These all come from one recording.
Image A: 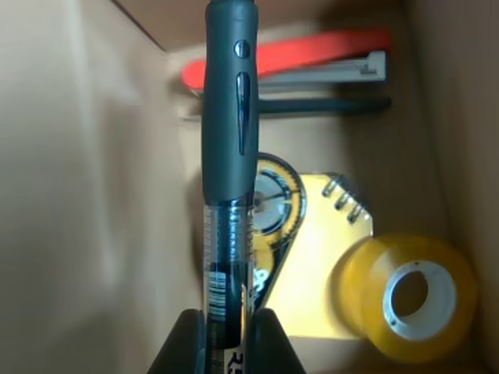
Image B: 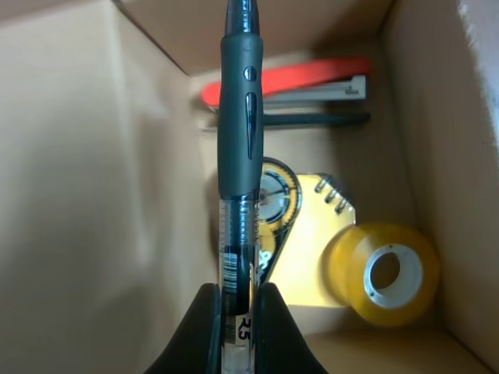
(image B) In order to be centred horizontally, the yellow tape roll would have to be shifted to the left.
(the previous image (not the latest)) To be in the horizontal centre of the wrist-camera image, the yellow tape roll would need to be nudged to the left.
